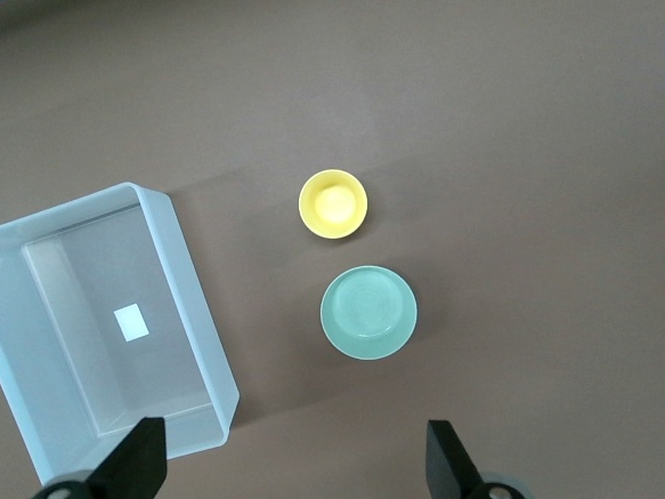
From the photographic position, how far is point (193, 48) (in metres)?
0.556

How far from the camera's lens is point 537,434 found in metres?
0.606

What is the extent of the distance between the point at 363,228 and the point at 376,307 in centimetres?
10.6

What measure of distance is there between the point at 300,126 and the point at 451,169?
0.199m

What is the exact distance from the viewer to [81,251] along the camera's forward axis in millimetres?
594

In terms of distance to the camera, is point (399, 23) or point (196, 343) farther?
point (399, 23)

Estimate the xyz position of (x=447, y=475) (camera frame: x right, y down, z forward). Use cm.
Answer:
(3.2, 6.2, 11.9)

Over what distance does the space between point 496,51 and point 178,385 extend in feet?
1.990

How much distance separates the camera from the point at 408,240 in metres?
0.579

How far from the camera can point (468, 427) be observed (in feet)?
1.996

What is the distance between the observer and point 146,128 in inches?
22.48

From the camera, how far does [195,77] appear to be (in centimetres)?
56.1

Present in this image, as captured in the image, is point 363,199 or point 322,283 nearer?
point 363,199

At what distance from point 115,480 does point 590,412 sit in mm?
658

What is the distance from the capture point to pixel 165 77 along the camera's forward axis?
0.562 m

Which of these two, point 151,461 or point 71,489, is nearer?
point 71,489

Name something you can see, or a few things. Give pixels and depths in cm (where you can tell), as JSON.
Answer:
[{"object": "empty clear plastic bin", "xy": [199, 312]}, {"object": "bowl", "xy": [369, 312], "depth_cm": 58.8}, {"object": "cup", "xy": [333, 203], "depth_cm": 56.3}]

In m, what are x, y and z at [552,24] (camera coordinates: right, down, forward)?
(0.266, -0.272, 0.540)
